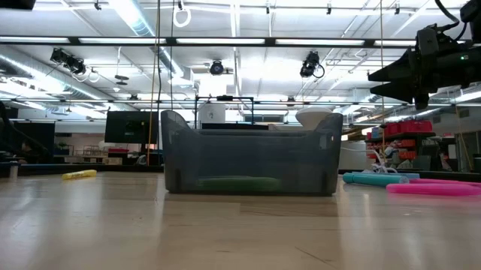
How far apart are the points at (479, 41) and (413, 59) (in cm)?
12.3
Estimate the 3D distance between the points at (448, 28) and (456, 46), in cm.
3.3
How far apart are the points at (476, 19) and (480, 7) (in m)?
0.02
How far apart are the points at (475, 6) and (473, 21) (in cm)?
2.2
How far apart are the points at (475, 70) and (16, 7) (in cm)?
60.3
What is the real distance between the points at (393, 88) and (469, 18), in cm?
15.0
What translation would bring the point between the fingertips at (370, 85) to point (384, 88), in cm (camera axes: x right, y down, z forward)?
3.1, 0.6, 0.7
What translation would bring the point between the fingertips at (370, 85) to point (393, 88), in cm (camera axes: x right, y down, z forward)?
4.5, 0.6, 0.1
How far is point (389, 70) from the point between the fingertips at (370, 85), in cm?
5.0
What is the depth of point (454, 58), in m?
0.40
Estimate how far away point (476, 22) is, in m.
0.39
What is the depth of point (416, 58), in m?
0.40
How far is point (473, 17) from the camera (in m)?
0.40
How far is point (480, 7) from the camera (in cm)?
38.7
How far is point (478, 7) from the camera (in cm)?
38.9
